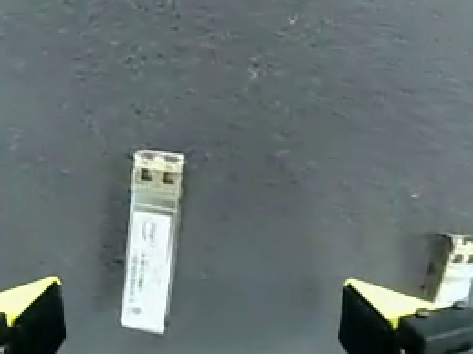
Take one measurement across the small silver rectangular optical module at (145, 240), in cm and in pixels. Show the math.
Physical size: about 1.4 cm
Edges: (128, 239), (175, 243)
Size in the image = sqrt((175 - 128)^2 + (243 - 239)^2) = 47 px
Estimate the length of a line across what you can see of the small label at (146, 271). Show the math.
Physical size: about 1.3 cm
Edges: (127, 270), (171, 273)
Size in the image = sqrt((171 - 127)^2 + (273 - 270)^2) = 44 px
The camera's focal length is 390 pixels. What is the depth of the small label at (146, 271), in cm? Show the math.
Distance from the camera = focal length * physical size / size in the image = 390 * 1.3 / 44 = 11.5 cm
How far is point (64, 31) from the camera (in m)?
0.116
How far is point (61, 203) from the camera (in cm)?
11.6
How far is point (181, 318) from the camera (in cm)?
11.3
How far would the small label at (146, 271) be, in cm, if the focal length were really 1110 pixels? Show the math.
Distance from the camera = focal length * physical size / size in the image = 1110 * 1.3 / 44 = 32.8 cm
